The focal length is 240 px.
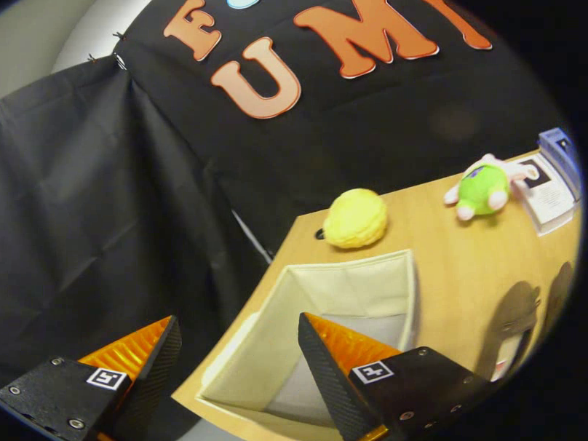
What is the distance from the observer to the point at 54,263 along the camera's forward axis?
19.38 inches

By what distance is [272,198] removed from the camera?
3.277ft

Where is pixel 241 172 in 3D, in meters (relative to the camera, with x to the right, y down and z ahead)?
(-0.218, -0.233, 0.975)

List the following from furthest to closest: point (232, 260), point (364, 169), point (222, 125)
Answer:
point (232, 260) > point (222, 125) > point (364, 169)

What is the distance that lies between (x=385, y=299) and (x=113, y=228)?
0.85 meters

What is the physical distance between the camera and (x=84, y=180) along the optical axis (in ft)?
2.04

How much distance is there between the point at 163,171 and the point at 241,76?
1.768ft

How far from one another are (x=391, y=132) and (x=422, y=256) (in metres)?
0.44

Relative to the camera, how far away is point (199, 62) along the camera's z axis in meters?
0.69

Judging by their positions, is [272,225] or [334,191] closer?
[334,191]

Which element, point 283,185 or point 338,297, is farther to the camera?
point 283,185

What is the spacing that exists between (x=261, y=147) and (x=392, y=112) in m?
0.50

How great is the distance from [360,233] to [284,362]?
13.22 inches

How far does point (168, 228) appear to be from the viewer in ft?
2.71

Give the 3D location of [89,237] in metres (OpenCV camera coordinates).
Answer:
(-0.701, 0.073, 0.603)

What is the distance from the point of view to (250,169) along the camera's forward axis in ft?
3.10

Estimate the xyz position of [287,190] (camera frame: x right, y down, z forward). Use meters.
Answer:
(-0.022, -0.137, 0.943)

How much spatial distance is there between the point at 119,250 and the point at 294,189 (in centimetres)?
71.0

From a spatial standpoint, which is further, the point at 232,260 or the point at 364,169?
the point at 232,260

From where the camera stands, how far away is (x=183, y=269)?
838mm

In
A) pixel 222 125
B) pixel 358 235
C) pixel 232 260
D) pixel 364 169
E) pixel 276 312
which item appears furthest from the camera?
pixel 232 260

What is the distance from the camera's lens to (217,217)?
951 mm

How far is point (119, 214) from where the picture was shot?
0.69 meters
